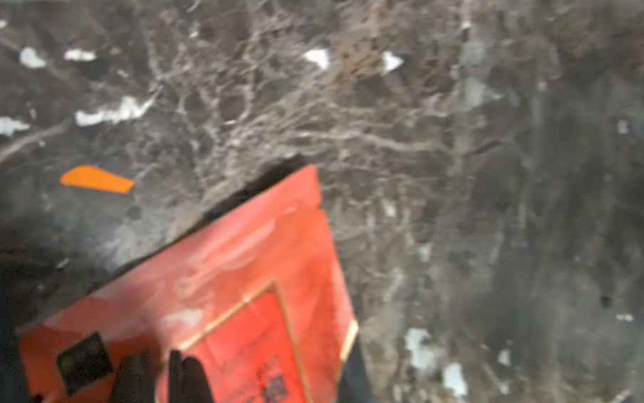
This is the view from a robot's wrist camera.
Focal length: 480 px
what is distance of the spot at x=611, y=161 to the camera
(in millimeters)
250 millimeters

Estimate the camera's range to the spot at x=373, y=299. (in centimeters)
15.6 centimeters

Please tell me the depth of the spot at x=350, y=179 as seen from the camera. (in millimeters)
144 millimeters

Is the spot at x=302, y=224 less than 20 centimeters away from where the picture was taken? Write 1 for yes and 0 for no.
1

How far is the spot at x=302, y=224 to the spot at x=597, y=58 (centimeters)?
16.7 centimeters

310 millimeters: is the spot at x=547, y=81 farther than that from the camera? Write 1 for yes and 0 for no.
0

